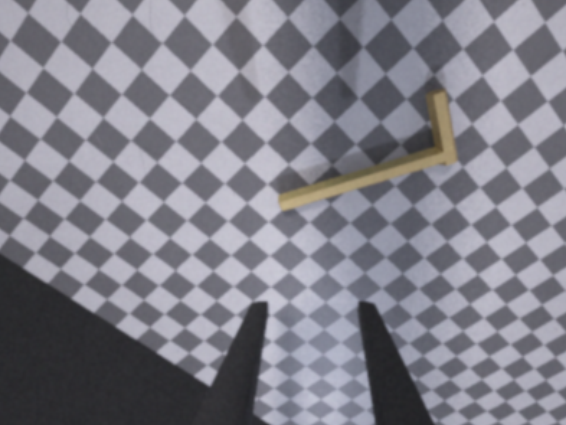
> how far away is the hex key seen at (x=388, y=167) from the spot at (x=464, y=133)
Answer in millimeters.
36mm
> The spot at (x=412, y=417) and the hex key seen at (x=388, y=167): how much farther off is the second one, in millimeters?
64mm
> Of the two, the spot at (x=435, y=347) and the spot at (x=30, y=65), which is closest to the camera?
The spot at (x=30, y=65)
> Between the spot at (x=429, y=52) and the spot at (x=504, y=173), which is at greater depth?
The spot at (x=504, y=173)
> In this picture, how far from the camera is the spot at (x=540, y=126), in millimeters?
139mm
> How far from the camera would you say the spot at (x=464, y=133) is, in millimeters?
142mm
